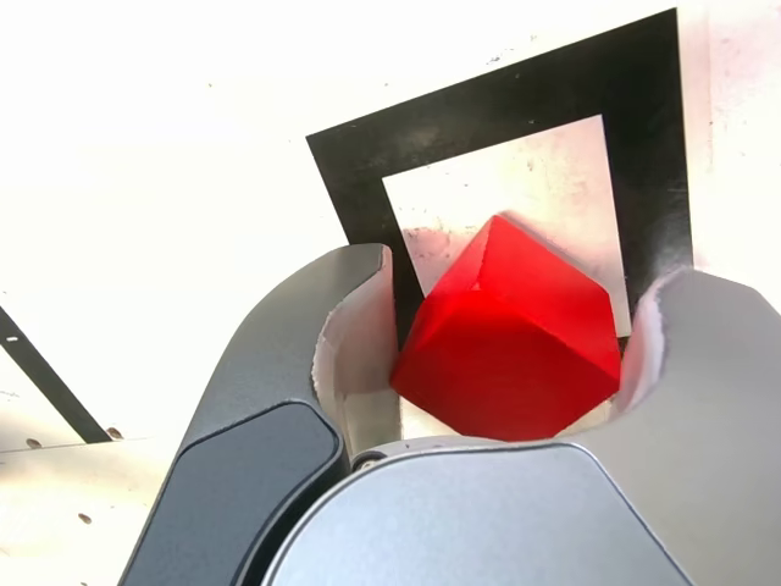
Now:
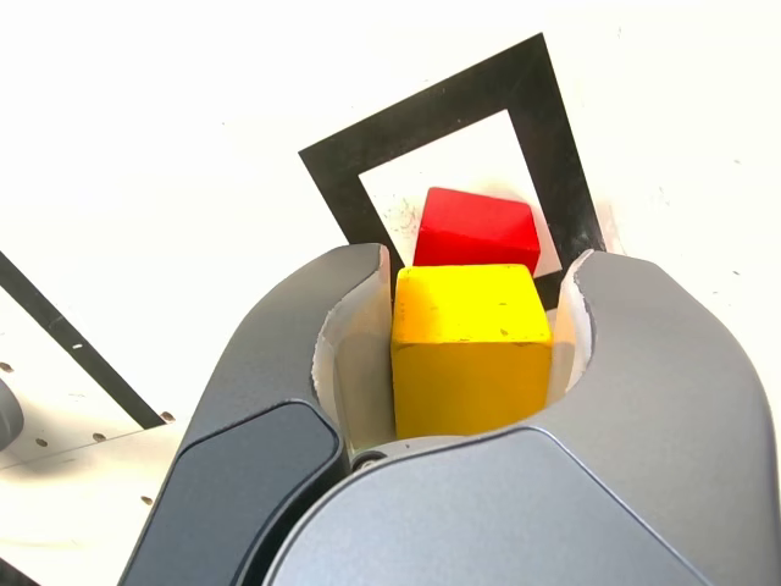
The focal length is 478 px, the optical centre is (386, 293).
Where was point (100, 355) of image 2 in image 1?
[38, 353]
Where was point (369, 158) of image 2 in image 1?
[400, 157]
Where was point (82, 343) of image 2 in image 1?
[18, 336]
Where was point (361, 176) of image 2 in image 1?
[386, 180]
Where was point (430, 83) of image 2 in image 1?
[500, 64]
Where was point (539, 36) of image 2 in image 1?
[672, 12]
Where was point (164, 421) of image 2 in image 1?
[109, 438]
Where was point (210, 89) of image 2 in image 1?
[197, 36]
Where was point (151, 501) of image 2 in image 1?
[91, 519]
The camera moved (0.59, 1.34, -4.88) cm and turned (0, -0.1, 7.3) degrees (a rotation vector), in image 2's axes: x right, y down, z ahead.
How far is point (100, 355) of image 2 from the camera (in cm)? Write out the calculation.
In image 1: (38, 353)
Lens distortion: small
Without the rotation = (38, 353) rotated by (0, 0.1, -7.3) degrees = (50, 397)
Parallax in x = 50 − 100 = -50 px
Pixels from centre = 50 − 386 = -336 px
Depth = (focal length × move right − pixels from centre × move ahead) / parallax = (478 × 0.59 − (-336) × (-4.88)) / (-50) = (282.02 − 1639.68) / (-50) = -1357.66 / (-50) = 27.2 cm
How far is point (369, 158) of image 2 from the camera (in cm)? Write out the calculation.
In image 1: (400, 157)
Lens distortion: small
Without the rotation = (400, 157) rotated by (0, 0.1, -7.3) degrees = (383, 156)
Parallax in x = 383 − 369 = 14 px
Pixels from centre = 383 − 386 = -3 px
Depth = (focal length × move right − pixels from centre × move ahead) / parallax = (478 × 0.59 − (-3) × (-4.88)) / 14 = (282.02 − 14.64) / 14 = 267.38 / 14 = 19.1 cm
